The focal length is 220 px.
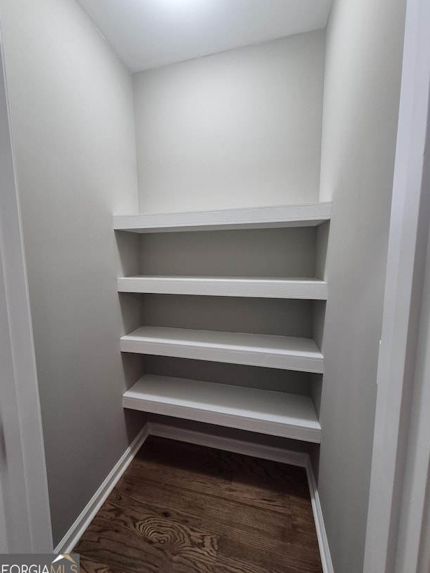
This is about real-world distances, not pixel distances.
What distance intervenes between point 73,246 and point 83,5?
114 centimetres

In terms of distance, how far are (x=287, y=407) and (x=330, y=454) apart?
348mm

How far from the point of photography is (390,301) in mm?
356

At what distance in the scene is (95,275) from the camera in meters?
1.13

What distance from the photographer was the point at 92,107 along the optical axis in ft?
3.59

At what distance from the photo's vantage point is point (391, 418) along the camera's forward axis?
0.33 m

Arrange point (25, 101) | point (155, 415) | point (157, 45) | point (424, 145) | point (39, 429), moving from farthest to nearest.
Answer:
point (155, 415), point (157, 45), point (25, 101), point (39, 429), point (424, 145)

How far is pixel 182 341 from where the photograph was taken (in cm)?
130

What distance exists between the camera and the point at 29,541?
0.50 meters

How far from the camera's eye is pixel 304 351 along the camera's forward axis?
3.76ft

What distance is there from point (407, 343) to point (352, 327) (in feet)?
1.55

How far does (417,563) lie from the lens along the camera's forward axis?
0.95 ft

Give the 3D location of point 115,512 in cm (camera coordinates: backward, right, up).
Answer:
(-114, -52, -117)

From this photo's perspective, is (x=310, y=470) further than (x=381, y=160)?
Yes

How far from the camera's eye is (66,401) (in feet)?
3.21

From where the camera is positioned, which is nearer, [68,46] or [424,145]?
[424,145]

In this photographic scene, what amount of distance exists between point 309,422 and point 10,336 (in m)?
1.30

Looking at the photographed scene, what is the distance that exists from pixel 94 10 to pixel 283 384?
7.30 feet

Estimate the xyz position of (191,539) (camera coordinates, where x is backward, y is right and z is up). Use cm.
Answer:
(-102, -11, -117)

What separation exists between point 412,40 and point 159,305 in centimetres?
151

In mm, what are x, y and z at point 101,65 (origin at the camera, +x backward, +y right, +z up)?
(-1143, -602, 1167)

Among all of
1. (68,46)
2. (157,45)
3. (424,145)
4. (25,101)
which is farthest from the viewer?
(157,45)

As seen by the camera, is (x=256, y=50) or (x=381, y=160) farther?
(x=256, y=50)
